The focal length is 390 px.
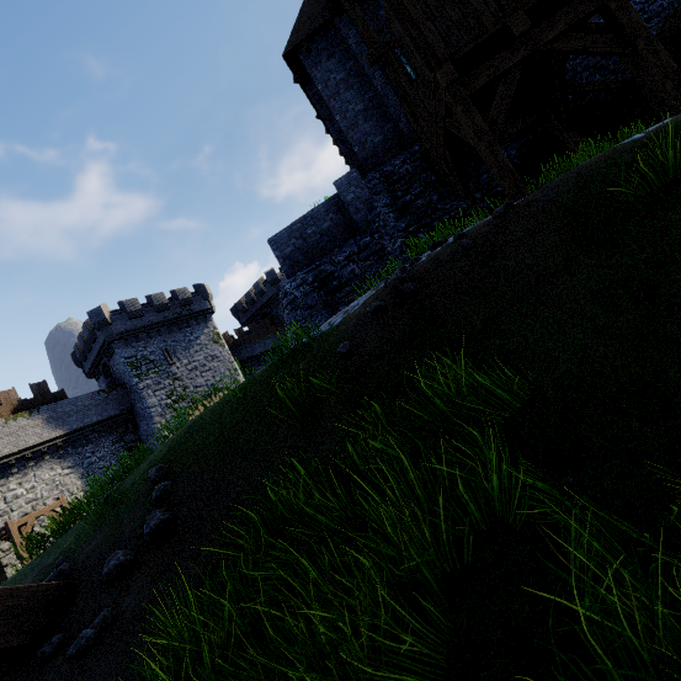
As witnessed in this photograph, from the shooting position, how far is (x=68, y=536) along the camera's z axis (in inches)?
243

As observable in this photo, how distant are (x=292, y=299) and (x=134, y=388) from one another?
26.7 metres

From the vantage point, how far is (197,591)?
135 inches

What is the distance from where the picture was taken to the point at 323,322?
43.9 ft

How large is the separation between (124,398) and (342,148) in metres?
29.5

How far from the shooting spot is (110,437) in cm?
3296

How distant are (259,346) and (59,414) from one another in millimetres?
21052

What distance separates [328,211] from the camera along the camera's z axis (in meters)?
14.5

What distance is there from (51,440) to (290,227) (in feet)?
87.9

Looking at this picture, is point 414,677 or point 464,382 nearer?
point 414,677

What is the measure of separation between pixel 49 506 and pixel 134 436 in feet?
37.1

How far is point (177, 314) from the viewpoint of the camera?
38.5 meters

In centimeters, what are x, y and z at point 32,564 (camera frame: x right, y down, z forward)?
(-475, 343, 621)

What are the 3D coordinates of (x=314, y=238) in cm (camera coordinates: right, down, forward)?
(-97, -393, 1472)

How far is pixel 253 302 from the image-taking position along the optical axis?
51496 mm

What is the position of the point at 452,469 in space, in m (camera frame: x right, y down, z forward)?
(0.76, 0.86, 2.73)

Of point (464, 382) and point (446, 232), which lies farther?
point (446, 232)

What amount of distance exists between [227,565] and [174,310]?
1515 inches

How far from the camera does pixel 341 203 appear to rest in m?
14.4

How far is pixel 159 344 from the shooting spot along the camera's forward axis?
121 feet

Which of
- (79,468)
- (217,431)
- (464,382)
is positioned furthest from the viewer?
(79,468)

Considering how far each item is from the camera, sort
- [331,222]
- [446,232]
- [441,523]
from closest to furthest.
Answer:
[441,523] < [446,232] < [331,222]

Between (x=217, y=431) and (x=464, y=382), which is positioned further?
(x=217, y=431)
